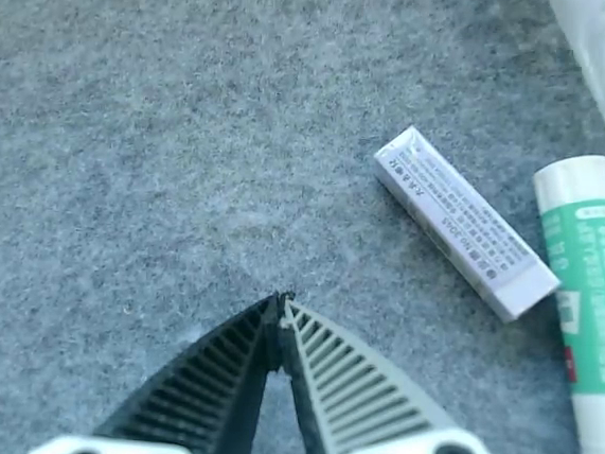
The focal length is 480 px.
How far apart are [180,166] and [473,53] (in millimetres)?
109

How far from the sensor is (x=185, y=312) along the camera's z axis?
15.6 cm

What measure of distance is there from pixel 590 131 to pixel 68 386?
0.185m

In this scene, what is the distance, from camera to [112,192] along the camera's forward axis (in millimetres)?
177

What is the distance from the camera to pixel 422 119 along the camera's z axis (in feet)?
0.531

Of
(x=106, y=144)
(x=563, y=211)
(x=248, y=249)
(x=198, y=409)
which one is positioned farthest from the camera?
(x=106, y=144)

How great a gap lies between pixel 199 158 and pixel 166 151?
0.014 meters

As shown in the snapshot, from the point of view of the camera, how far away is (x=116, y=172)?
0.180m

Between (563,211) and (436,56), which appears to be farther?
(436,56)

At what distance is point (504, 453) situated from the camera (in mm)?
126

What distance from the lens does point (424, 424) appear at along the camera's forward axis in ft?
0.266

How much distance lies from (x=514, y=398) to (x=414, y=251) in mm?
48

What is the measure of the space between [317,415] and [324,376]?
11mm

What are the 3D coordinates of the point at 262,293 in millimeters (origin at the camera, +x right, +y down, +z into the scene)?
(-13, 21, 153)

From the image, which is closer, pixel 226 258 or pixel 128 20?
pixel 226 258

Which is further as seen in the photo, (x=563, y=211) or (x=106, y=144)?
(x=106, y=144)

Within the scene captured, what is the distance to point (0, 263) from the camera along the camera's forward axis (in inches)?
6.99

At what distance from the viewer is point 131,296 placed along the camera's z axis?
6.39 inches

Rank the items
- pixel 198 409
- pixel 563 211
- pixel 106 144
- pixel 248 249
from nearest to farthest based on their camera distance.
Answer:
pixel 198 409
pixel 563 211
pixel 248 249
pixel 106 144

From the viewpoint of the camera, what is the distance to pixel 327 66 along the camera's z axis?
0.578 feet

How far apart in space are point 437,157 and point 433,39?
55 millimetres

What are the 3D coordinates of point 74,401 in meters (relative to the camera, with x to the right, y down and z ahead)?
(-0.074, 0.057, 0.154)

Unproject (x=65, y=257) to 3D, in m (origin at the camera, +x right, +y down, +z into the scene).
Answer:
(-0.086, 0.011, 0.173)
